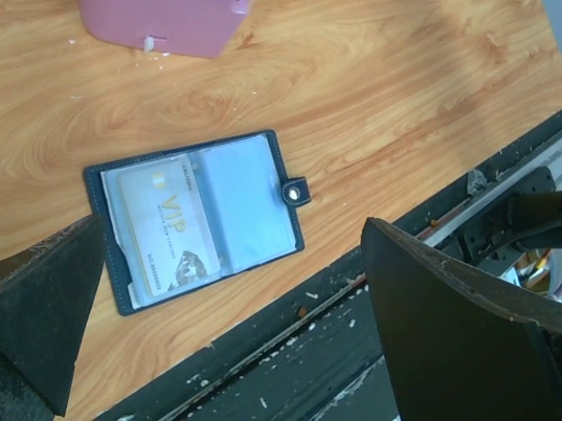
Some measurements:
Physically, the thin credit card is about 8.8 centimeters in length.
Edge to edge, the thin credit card spans 5.2 centimeters.
The card holder has a depth from the camera of 33.1 centimeters.
